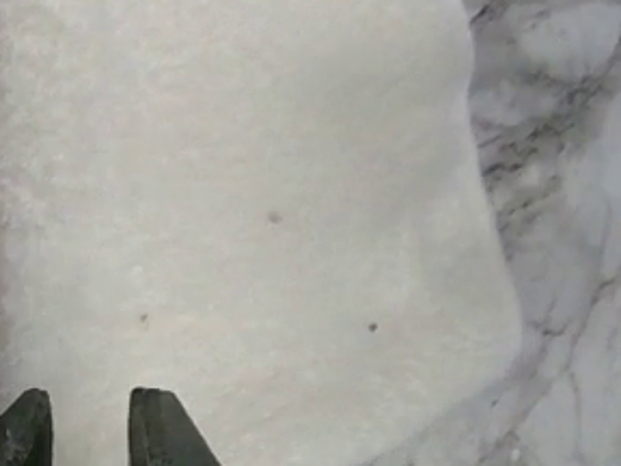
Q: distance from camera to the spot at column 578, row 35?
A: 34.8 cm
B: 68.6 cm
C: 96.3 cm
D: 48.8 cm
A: A
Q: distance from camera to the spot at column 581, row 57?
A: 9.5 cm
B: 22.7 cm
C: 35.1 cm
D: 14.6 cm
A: C
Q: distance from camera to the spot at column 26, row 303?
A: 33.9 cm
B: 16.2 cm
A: B
